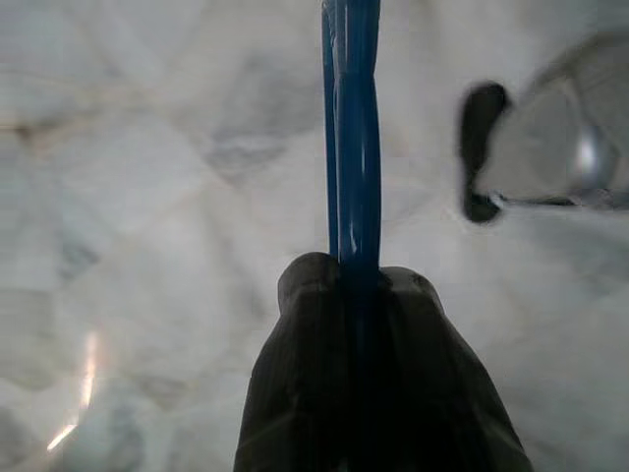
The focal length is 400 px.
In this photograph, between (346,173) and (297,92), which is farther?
(297,92)

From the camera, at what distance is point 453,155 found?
0.58 meters

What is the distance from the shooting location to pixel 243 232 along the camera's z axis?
698 mm

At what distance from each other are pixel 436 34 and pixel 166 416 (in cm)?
89.3

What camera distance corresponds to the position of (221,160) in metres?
0.67

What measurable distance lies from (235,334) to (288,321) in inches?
29.61

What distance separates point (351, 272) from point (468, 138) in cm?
55.1

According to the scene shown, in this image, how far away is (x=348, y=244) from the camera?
85 mm

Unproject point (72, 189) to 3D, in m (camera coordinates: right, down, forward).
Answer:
(-0.499, -0.097, 0.814)

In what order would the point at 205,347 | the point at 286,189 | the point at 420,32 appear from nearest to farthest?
the point at 420,32 → the point at 286,189 → the point at 205,347

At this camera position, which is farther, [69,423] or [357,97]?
[69,423]

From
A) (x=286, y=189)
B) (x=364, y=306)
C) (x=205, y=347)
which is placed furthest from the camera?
(x=205, y=347)

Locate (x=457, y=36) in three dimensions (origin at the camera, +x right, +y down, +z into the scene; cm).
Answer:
(19.2, -27.2, 54.1)

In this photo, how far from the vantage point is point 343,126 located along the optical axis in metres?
0.09

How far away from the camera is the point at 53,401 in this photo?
92.4 cm

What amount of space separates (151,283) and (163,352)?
15.2cm

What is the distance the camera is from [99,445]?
3.077 ft

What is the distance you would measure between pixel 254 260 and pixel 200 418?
40.0 centimetres

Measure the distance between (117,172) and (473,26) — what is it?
0.65 m

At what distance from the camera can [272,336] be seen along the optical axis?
78 millimetres

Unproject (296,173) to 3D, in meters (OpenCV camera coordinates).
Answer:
(-0.032, -0.101, 0.643)

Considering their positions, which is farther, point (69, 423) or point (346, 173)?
point (69, 423)

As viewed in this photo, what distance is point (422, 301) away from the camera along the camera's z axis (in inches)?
2.98
